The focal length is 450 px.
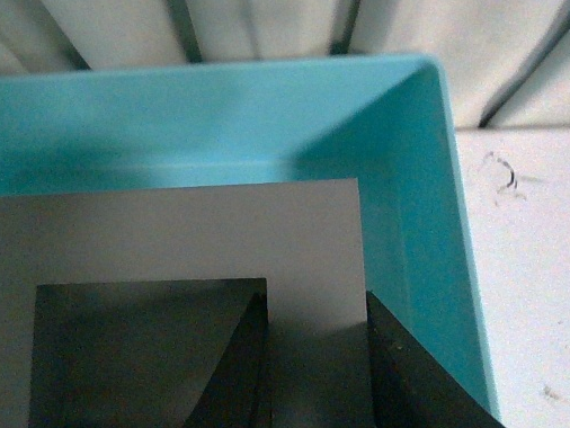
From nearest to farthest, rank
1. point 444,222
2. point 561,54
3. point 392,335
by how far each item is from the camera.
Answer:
point 392,335 < point 444,222 < point 561,54

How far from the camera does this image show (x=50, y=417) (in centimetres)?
9.5

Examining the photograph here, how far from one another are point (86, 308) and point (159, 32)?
0.182 meters

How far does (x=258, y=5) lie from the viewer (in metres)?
0.209

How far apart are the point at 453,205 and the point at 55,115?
0.811 feet

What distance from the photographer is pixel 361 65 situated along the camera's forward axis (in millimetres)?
242

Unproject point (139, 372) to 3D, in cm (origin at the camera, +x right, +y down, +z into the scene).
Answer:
(-3.4, 3.7, 10.3)

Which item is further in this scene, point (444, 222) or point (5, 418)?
point (444, 222)

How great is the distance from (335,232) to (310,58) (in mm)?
184

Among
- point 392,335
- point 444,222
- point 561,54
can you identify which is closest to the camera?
point 392,335

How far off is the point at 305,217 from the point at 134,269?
3.7 cm

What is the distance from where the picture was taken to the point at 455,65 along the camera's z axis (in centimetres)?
26.4

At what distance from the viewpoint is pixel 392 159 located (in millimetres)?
321

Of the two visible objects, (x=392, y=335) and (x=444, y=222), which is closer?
(x=392, y=335)

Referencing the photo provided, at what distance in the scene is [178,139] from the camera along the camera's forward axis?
0.308 metres

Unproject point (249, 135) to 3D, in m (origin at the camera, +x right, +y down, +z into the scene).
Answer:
(-0.024, -0.053, 0.302)

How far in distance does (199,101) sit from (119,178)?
4.32 inches

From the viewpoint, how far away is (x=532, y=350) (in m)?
0.284

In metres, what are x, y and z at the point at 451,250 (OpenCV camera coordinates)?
(0.079, 0.017, 0.220)

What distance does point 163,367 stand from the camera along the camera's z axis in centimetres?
10.4

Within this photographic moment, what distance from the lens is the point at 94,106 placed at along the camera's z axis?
0.902 ft

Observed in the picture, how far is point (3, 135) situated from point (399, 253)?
0.940 ft
